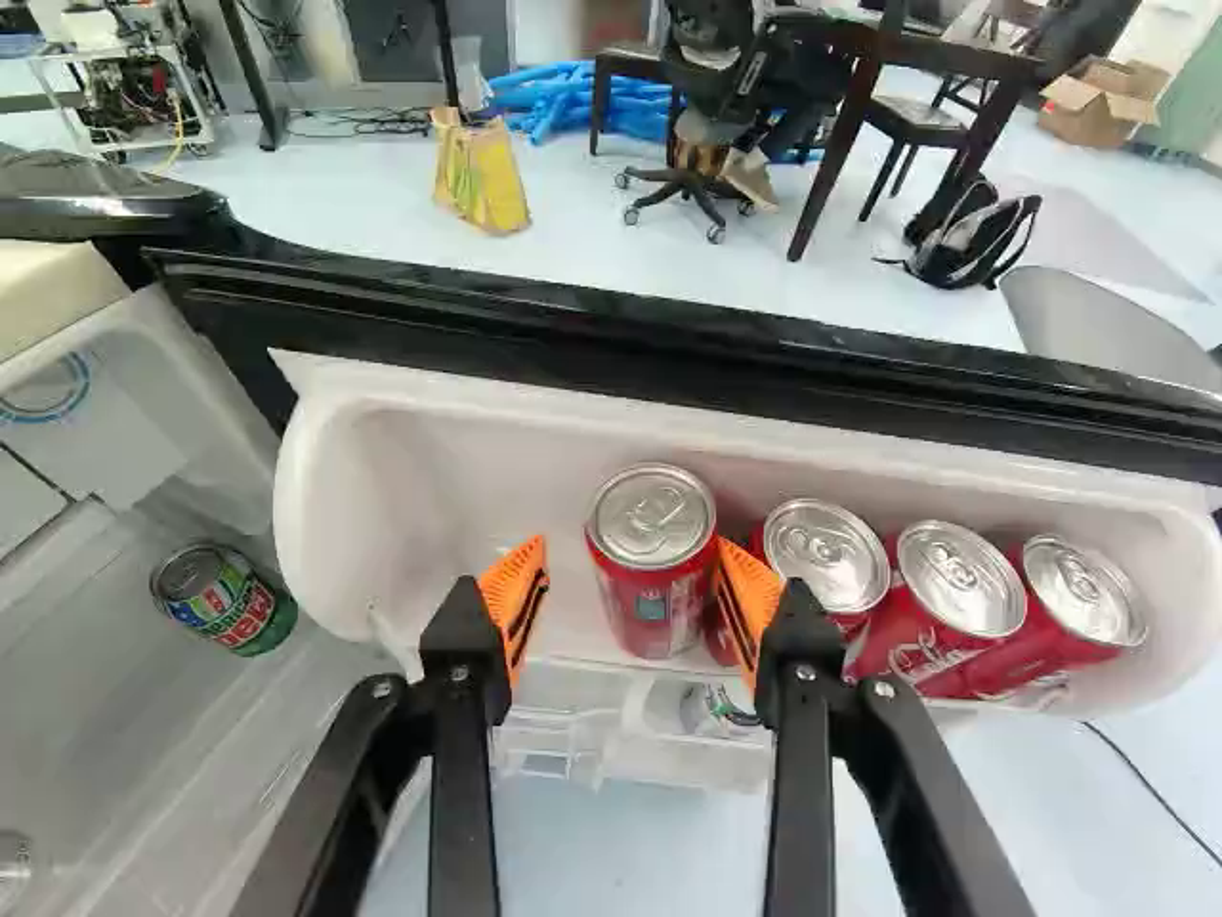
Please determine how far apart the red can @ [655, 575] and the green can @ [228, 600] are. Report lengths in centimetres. 38.8
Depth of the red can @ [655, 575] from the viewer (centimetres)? 17.7
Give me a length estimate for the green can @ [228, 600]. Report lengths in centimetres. 11.9
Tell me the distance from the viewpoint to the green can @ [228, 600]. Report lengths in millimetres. 363
